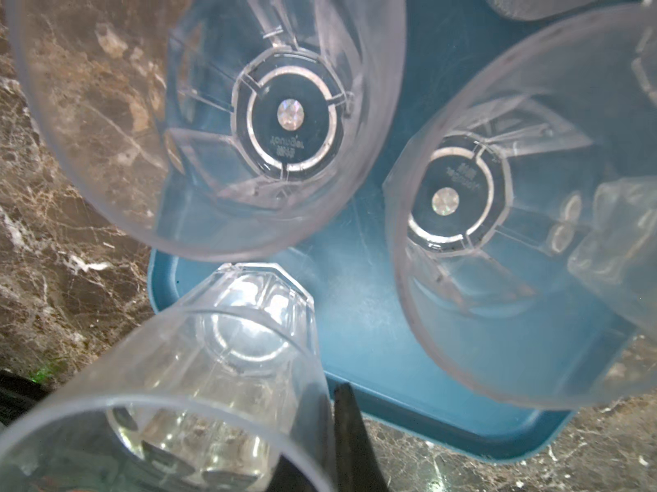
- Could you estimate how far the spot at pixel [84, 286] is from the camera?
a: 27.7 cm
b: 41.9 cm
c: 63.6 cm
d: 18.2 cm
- d
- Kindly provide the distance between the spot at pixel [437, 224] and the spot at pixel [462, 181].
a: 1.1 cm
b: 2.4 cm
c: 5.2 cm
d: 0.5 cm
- b
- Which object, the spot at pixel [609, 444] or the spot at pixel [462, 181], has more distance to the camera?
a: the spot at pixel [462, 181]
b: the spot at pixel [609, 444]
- b
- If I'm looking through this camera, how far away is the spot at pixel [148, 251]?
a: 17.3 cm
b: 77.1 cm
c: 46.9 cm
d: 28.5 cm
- a
